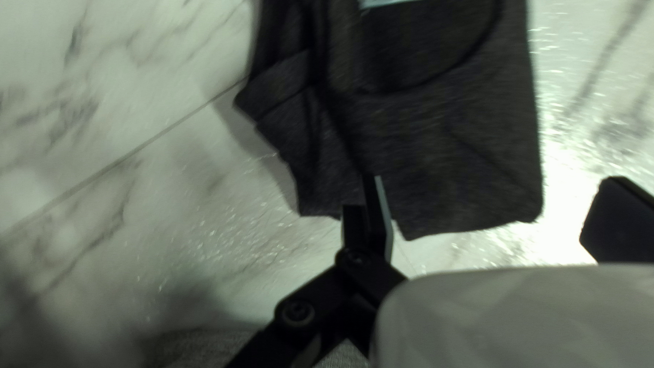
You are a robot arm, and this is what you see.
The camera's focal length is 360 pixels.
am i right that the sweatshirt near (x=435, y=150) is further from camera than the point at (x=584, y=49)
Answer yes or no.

no

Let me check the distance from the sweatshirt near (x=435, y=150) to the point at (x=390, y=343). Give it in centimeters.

16.5 centimeters

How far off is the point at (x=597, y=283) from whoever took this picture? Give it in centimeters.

7.8 centimeters

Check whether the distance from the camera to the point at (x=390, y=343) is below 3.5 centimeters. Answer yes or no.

no

